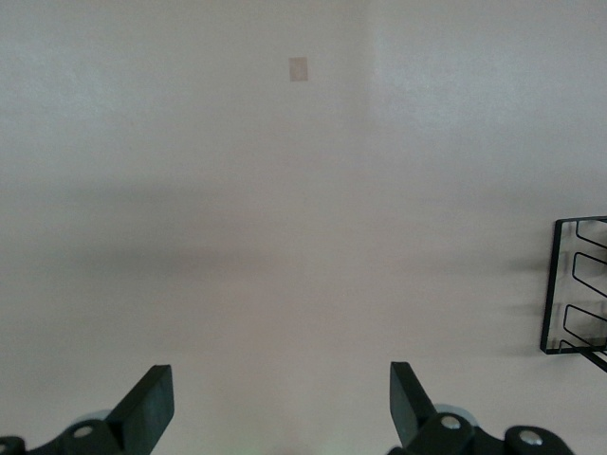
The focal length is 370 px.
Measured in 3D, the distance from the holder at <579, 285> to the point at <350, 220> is 381 mm.
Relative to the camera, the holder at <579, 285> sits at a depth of 575 mm.
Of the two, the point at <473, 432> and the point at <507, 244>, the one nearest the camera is the point at <473, 432>.
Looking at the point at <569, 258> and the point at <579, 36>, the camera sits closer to the point at <579, 36>.
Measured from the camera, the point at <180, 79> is 483 mm away.
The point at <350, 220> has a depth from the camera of 539 mm.
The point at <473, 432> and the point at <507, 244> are 527 mm apart.
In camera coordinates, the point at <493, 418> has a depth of 637 mm.
